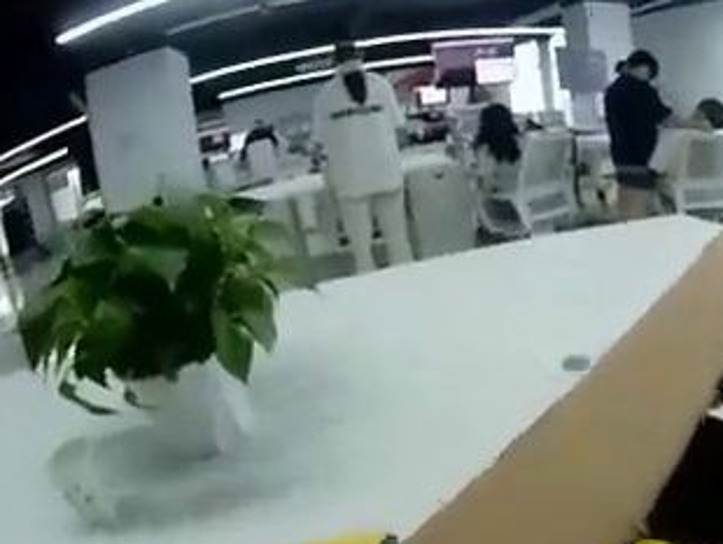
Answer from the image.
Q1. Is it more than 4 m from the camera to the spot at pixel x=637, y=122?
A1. No.

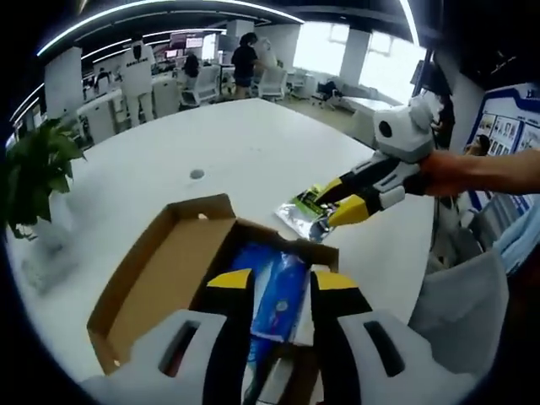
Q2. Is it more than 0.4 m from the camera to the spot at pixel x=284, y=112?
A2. Yes.

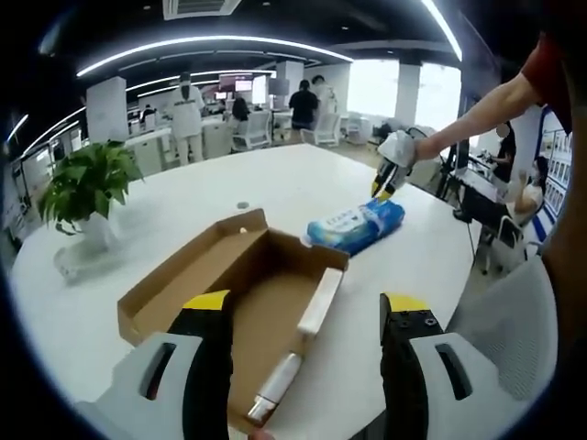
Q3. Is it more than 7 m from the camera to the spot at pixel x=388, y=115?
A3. No.

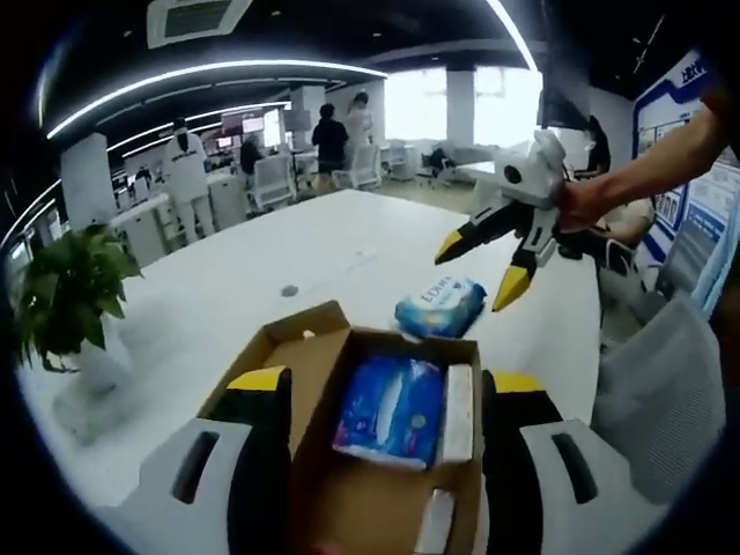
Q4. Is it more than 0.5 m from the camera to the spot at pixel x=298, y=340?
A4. No.

